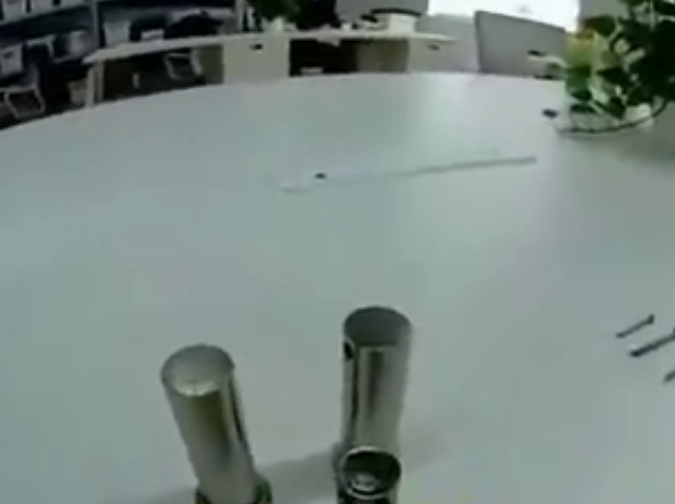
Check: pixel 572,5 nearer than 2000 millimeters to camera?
nope
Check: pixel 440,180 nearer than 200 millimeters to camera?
nope
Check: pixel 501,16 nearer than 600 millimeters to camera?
nope
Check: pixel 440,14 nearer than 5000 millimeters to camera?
yep
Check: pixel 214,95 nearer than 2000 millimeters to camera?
yep
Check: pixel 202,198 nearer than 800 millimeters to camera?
yep
